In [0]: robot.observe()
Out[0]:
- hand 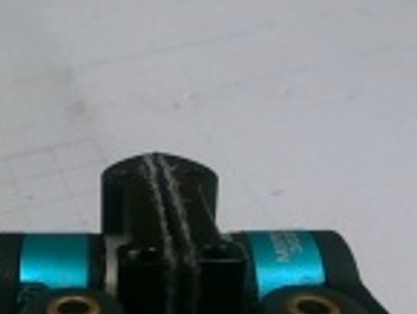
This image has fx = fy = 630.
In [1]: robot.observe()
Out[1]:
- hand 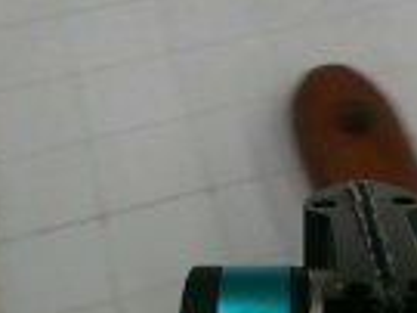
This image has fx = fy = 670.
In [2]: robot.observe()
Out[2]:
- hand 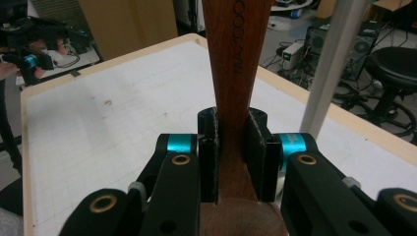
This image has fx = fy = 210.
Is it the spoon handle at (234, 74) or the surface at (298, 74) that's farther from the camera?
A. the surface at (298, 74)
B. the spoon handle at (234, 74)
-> A.
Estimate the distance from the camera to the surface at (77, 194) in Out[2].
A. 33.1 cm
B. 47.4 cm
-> A.
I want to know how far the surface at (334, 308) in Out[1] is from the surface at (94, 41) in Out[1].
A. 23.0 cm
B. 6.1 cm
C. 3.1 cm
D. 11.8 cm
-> D.
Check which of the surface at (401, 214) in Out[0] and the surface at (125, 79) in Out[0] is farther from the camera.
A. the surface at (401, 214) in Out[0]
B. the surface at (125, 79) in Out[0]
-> B.
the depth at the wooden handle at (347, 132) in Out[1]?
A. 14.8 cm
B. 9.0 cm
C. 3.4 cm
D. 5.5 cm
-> A.
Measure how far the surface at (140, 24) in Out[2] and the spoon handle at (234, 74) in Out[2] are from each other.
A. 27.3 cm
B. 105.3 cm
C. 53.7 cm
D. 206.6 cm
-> D.
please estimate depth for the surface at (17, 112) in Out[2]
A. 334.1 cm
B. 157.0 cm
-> B.
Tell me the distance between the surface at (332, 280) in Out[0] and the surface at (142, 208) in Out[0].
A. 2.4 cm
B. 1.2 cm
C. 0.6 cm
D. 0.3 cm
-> A.
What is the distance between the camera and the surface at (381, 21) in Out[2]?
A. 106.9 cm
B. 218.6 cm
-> B.
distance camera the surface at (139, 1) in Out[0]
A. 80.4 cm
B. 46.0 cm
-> B.
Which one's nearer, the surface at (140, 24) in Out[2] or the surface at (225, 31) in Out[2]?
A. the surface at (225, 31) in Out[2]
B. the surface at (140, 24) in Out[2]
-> A.
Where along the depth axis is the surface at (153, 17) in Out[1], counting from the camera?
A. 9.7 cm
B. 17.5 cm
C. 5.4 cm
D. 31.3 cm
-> B.
